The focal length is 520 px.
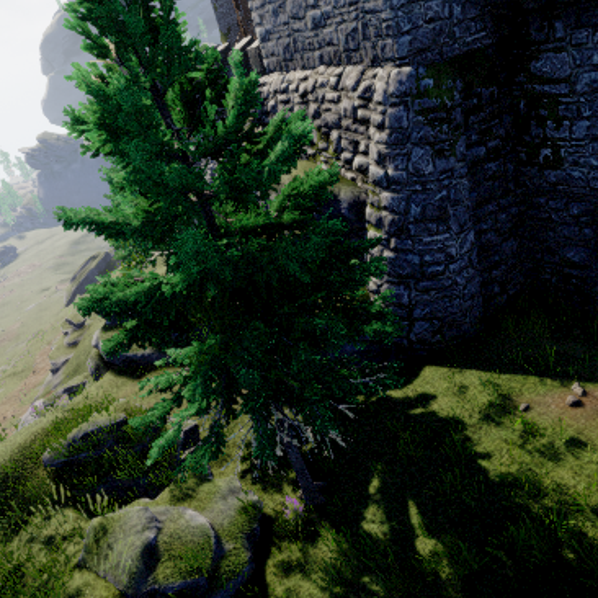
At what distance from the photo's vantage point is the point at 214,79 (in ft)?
28.1

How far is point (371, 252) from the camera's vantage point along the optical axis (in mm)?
15875

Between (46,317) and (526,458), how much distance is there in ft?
259

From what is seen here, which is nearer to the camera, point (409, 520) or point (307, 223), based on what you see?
point (307, 223)

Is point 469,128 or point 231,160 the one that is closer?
point 231,160

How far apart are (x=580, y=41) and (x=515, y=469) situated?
35.4 feet

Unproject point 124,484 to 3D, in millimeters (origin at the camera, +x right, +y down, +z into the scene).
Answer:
(-4828, 5075, 14599)

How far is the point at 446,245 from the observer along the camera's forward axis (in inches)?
583

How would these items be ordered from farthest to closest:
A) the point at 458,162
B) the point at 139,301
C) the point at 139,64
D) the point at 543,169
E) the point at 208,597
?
the point at 543,169
the point at 458,162
the point at 208,597
the point at 139,301
the point at 139,64

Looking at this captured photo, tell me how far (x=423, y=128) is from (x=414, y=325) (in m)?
5.60

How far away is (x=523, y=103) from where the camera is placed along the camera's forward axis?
15.6m

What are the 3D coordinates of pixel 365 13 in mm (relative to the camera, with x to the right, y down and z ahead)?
(1888, -8234, 14677)

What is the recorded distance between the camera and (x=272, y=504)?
13.2 meters

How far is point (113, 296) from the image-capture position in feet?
29.3

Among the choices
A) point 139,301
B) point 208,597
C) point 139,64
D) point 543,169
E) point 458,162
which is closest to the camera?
point 139,64

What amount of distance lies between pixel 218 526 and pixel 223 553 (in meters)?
0.68

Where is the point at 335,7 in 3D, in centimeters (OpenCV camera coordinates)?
(112, -905, 1574)

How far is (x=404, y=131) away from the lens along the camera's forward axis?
46.7 ft

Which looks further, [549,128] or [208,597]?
[549,128]

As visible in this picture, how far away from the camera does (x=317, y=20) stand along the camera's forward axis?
55.5ft

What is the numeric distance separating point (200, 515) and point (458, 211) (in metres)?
10.4

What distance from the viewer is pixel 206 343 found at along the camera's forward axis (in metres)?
8.31

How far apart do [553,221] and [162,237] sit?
12.7m
